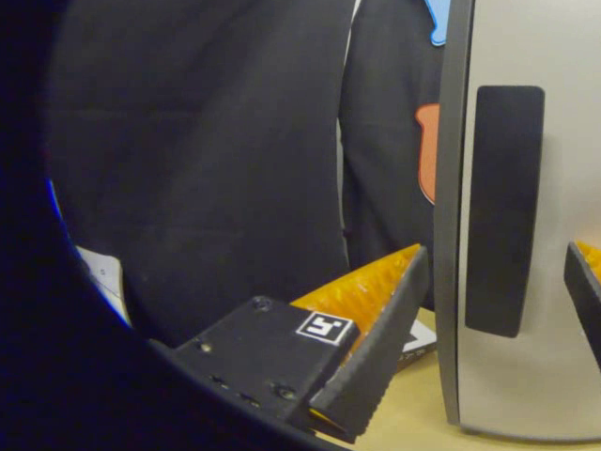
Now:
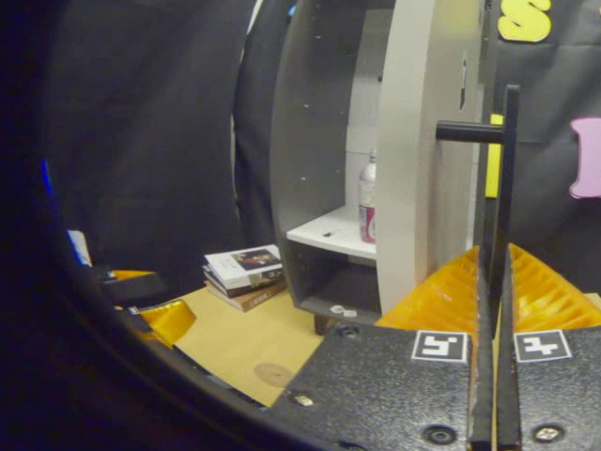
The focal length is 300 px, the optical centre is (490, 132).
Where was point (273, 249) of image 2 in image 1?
hidden
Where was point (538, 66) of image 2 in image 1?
out of view
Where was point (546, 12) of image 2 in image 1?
out of view
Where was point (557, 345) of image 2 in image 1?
on the gripper
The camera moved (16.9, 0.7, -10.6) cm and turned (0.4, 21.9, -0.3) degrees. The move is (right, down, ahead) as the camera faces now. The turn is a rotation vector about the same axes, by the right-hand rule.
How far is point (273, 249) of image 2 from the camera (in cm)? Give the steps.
Match in image 1: hidden, so can't triangulate
Depth ≈ 67.2 cm
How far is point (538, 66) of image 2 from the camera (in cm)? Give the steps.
Match in image 1: out of view, so can't triangulate
Depth ≈ 88.9 cm
